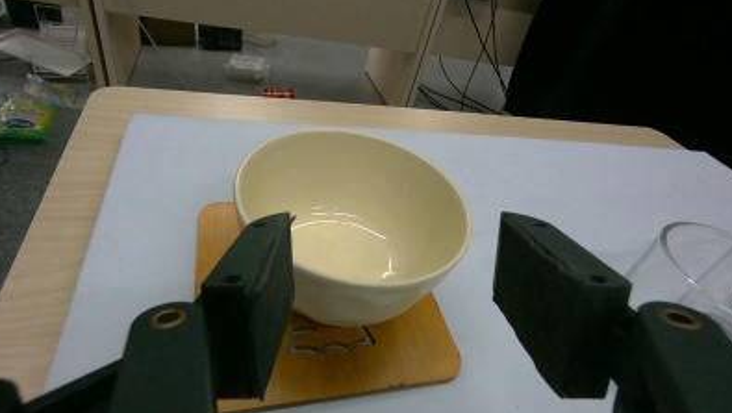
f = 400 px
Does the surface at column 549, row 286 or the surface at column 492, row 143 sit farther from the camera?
Comparing the surface at column 492, row 143 and the surface at column 549, row 286, the more distant object is the surface at column 492, row 143.

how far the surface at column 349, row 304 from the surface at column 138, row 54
distance from the surface at column 349, row 304 to the surface at column 138, row 54 is roughly 207 cm

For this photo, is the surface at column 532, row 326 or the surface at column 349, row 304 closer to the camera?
Looking at the surface at column 532, row 326 and the surface at column 349, row 304, the camera sits closer to the surface at column 532, row 326.

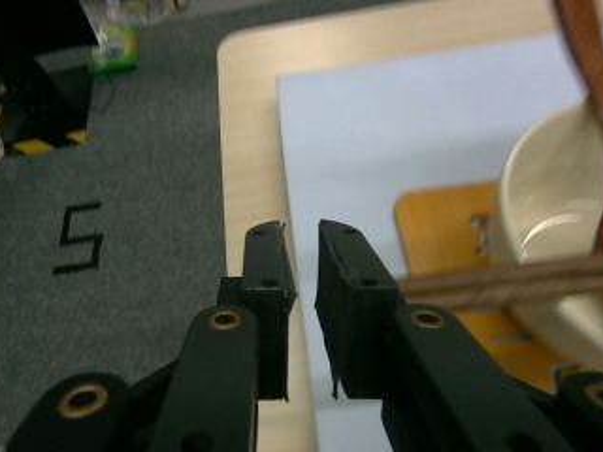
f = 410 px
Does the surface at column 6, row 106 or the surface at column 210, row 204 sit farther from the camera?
Comparing the surface at column 210, row 204 and the surface at column 6, row 106, the more distant object is the surface at column 6, row 106.

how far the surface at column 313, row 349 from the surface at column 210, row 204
distance from the surface at column 313, row 349 to the surface at column 210, row 204 is roughly 87 cm

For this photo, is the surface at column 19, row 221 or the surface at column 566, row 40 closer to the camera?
Looking at the surface at column 19, row 221 and the surface at column 566, row 40, the camera sits closer to the surface at column 566, row 40.

